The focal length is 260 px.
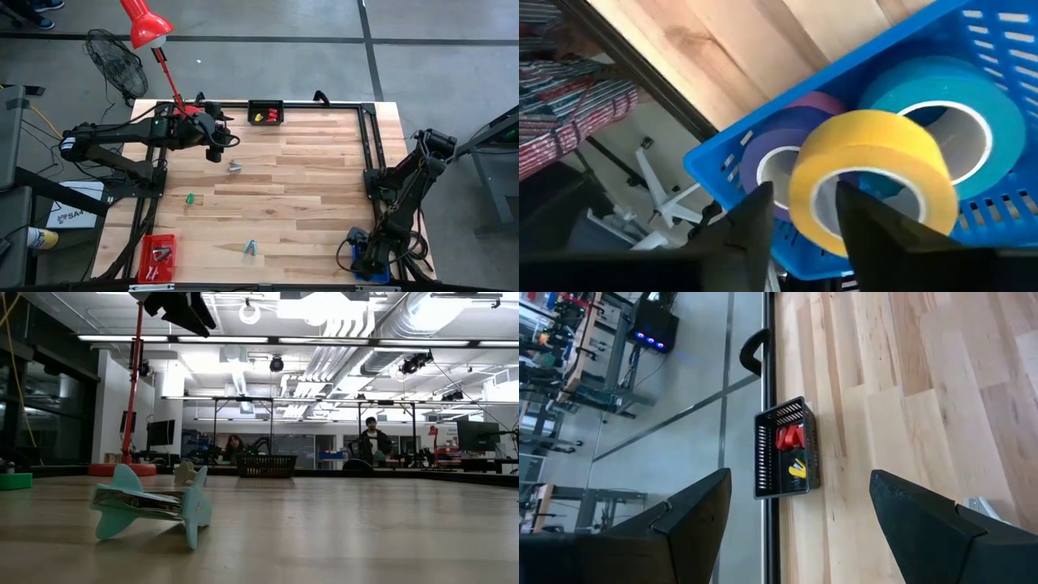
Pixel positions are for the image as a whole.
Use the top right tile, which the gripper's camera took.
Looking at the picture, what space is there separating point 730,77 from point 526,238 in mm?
959

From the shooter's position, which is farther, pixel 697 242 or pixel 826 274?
pixel 826 274

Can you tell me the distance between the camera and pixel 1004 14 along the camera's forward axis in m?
0.116

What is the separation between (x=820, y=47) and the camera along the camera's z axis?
0.473 feet

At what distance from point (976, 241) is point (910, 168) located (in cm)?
11.3

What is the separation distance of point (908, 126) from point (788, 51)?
8.7 centimetres

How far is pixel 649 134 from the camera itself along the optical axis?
1069 millimetres

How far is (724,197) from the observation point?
0.162m

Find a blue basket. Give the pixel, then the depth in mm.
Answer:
(730,154), 168 mm

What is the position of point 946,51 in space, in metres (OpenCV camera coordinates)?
(0.082, -0.048, 0.131)

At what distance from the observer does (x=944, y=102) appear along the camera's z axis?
0.348 ft

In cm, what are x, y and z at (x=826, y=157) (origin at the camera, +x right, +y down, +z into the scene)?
(1.4, 0.4, 8.7)

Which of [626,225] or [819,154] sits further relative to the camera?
[626,225]

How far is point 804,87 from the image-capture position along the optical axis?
4.31 inches

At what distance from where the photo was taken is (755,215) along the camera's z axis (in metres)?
0.075

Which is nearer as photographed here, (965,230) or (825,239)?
(825,239)

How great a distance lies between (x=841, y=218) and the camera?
3.80 inches

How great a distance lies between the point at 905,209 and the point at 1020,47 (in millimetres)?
94
